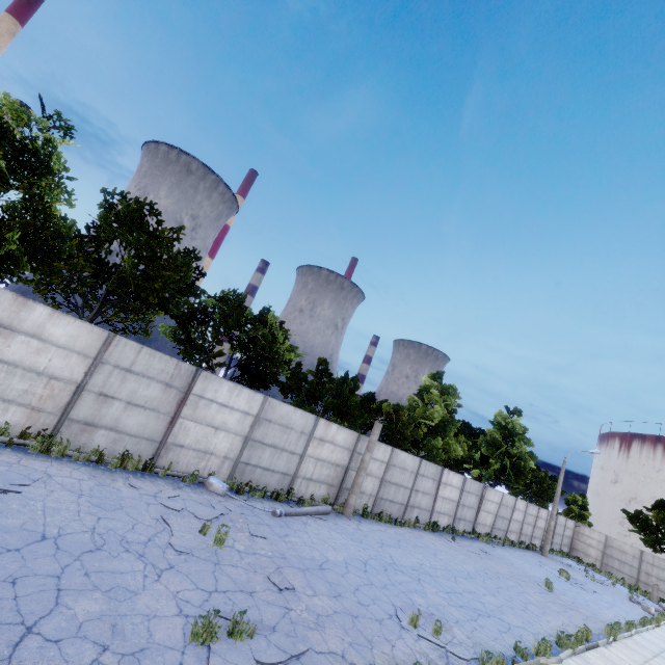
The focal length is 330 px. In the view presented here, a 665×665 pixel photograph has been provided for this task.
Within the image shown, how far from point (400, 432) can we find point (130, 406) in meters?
17.3

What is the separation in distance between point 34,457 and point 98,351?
3.23 m

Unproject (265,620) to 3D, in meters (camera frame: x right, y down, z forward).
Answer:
(-1.28, 5.51, 6.36)

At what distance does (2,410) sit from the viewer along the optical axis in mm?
9266

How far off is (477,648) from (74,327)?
1438cm

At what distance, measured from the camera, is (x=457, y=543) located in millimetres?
19922

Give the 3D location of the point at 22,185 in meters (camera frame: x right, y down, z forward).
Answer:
(-10.84, -5.14, 11.62)

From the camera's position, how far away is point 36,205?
11688mm

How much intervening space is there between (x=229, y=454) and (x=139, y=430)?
3459mm

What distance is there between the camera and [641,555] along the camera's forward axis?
3391 cm

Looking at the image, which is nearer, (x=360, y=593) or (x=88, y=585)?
(x=88, y=585)

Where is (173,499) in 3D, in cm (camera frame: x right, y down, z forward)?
(-475, 496, 990)

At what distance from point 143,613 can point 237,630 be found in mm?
1535

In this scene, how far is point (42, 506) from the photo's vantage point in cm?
698

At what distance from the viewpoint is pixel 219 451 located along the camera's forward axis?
1300cm

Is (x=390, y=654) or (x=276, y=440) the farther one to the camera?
(x=276, y=440)

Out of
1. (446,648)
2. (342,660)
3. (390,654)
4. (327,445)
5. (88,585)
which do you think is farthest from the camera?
(327,445)

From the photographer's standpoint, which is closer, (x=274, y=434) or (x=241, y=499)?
(x=241, y=499)

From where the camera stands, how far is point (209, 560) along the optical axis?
7.55 metres

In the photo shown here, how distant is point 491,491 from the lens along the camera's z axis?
25.8m

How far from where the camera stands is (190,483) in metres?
11.6

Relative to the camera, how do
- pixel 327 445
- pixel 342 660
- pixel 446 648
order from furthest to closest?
pixel 327 445, pixel 446 648, pixel 342 660

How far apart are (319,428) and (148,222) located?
11964 millimetres
